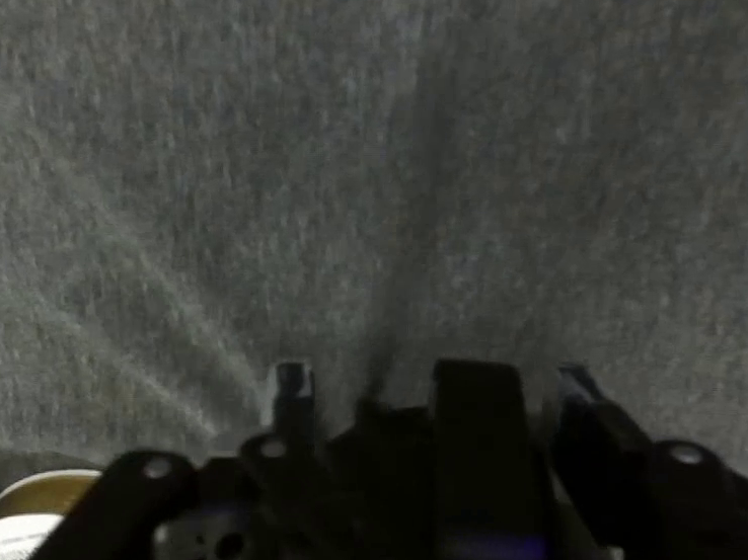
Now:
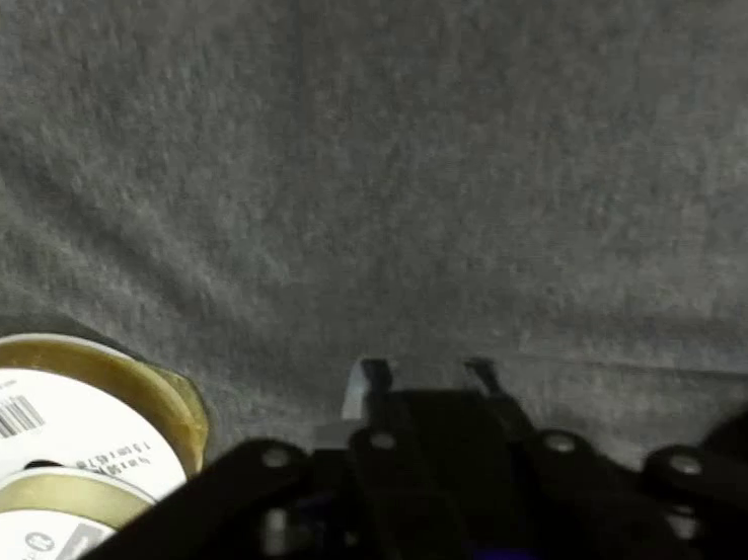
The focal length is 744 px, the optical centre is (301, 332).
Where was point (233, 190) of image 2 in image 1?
[334, 351]
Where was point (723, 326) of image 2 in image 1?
out of view
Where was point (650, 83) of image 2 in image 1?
out of view
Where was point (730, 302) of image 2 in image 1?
out of view
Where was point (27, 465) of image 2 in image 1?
out of view
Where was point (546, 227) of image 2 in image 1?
[695, 429]
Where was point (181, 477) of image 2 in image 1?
out of view
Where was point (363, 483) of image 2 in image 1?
on the gripper
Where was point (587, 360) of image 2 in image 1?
out of view
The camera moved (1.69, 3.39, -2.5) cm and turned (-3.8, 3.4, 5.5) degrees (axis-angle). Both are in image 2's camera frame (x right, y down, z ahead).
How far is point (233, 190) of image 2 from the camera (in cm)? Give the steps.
Match in image 1: (334, 351)
Lens distortion: small
Without the rotation = (334, 351) rotated by (3.8, -3.4, -5.5) degrees = (289, 301)
Shift in y = 301 - 190 = 111 px
Pixels from centre = 301 - 332 = -31 px
Depth = (focal length · move down - pixels from centre · move ahead) / shift = (744 · 3.39 - (-31) · (-2.5)) / 111 = (2522.16 - 77.5) / 111 = 2444.66 / 111 = 22.0 cm
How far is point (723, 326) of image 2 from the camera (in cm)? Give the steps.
Match in image 1: out of view, so can't triangulate
Estimated depth ≈ 23.3 cm
